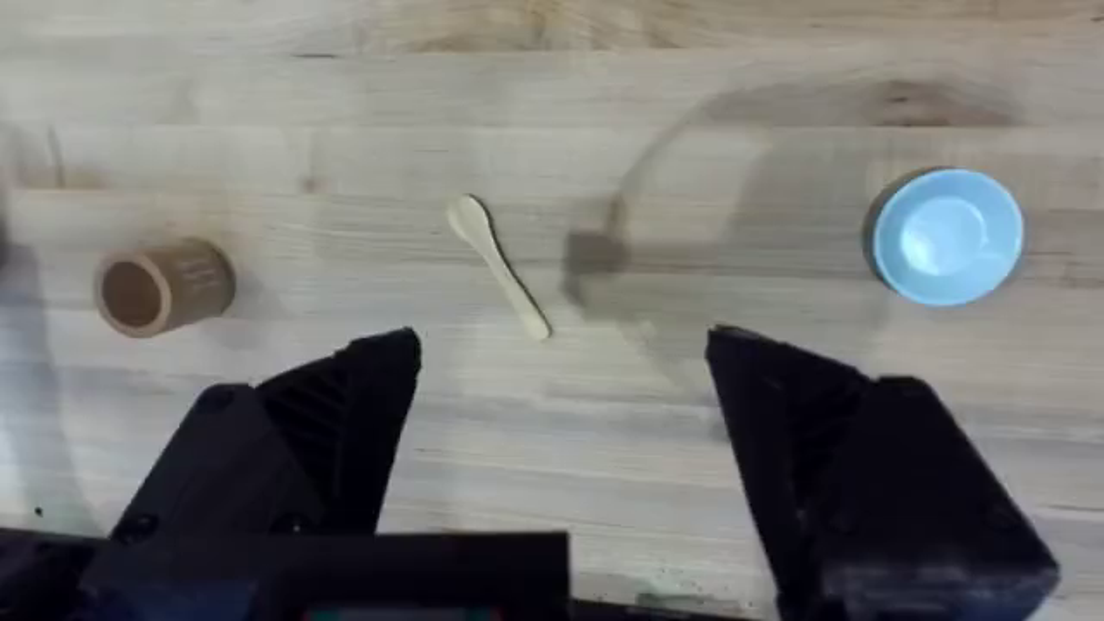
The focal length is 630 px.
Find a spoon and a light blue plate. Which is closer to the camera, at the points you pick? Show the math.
Spoon: at (497, 264), depth ≈ 41.9 cm
Light blue plate: at (944, 237), depth ≈ 37.1 cm
Depths: 37.1 < 41.9
Closer to the camera: light blue plate
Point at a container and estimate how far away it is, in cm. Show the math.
Pixel: (161, 287)
Edge pixels: (152, 244), (178, 329)
Apparent size = √((178 - 152)² + (329 - 244)²) = 89 px
True size ≈ 5.8 cm
Distance from the camera = focal length · true size / apparent size = 630 · 5.8 / 89 = 41.1 cm
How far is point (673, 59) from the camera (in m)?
0.38
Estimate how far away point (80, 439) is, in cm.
50.8
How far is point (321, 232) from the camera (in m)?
0.44
